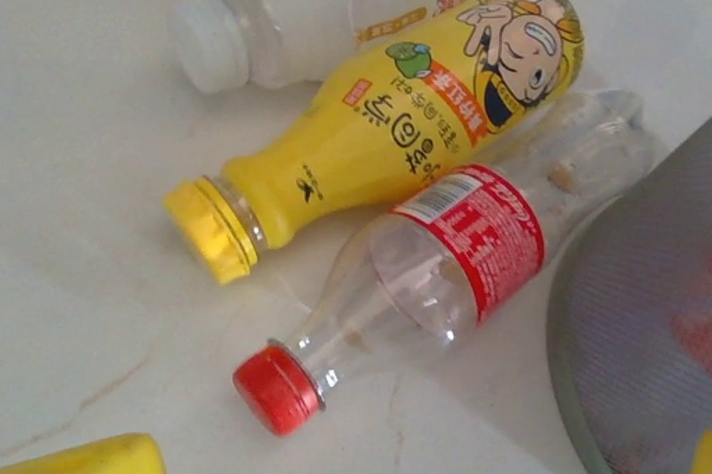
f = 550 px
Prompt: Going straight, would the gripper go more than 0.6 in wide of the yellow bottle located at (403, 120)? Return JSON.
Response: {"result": true}

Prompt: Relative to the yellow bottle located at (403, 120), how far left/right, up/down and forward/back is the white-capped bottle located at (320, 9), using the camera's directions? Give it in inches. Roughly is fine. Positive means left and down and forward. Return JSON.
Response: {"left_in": 1, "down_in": -2, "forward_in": 1}

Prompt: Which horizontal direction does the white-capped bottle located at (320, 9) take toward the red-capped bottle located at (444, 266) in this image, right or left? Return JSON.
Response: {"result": "right"}

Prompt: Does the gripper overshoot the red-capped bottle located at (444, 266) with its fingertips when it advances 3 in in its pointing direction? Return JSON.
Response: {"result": false}

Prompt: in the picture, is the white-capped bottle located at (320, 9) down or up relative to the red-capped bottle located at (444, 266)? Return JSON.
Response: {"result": "up"}

